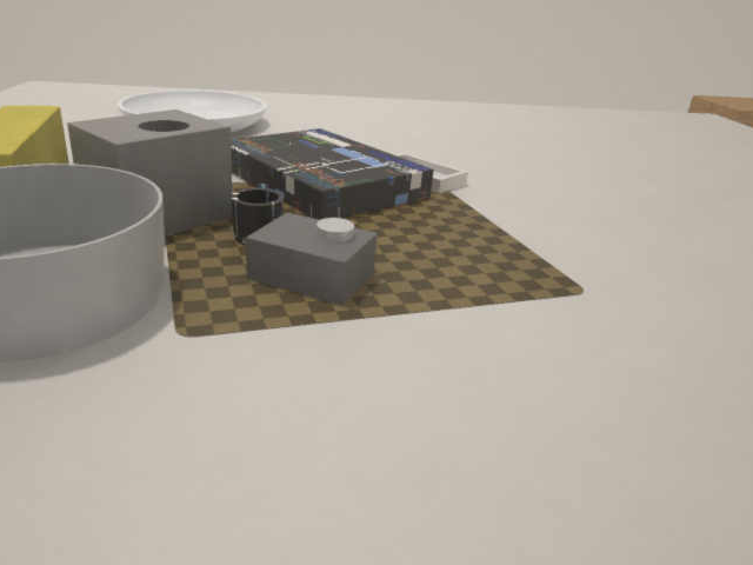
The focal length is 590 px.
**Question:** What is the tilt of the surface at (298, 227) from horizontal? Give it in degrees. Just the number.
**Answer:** 0

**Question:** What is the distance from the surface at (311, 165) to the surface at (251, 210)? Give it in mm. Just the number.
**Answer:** 126

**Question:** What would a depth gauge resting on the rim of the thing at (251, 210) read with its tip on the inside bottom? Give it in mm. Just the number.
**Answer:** 24

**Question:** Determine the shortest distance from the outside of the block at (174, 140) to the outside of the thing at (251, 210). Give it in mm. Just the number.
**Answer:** 25

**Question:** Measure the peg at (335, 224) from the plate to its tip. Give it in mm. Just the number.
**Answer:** 7

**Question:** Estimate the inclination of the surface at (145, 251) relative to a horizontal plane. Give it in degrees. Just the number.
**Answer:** 87

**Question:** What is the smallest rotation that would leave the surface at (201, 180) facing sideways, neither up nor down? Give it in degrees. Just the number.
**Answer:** 0

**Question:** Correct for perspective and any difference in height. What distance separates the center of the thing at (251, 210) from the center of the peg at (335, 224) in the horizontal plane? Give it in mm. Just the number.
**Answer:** 81

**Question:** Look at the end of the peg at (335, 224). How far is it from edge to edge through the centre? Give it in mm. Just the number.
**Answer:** 24

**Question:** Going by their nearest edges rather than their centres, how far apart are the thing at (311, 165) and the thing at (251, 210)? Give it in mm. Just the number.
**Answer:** 38

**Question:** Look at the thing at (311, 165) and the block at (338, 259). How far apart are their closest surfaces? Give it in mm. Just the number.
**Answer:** 60

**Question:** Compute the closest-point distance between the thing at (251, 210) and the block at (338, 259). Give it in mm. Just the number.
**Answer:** 12

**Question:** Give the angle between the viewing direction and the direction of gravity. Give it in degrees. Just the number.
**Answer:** 63

